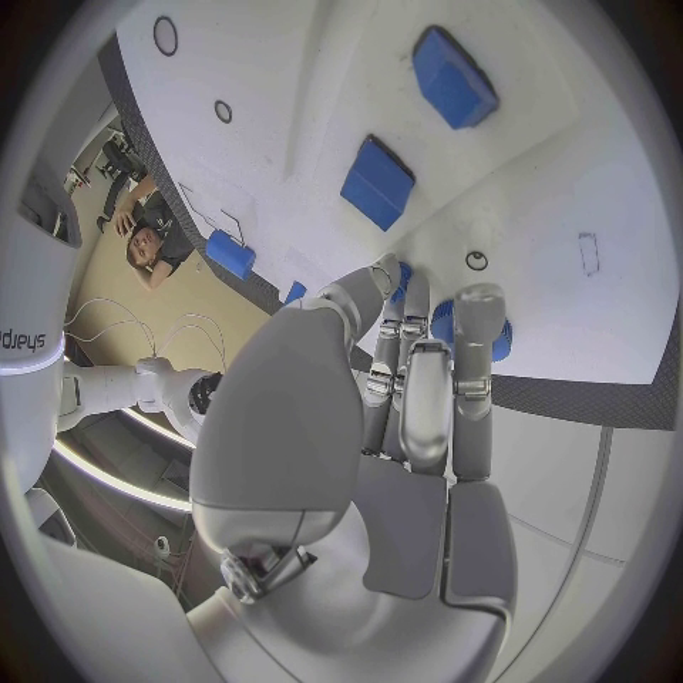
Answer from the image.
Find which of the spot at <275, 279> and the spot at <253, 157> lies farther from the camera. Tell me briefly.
It would be the spot at <275, 279>.
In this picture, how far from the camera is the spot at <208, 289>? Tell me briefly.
1547mm, roughly.
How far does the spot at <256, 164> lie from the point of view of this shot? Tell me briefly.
88mm, roughly.
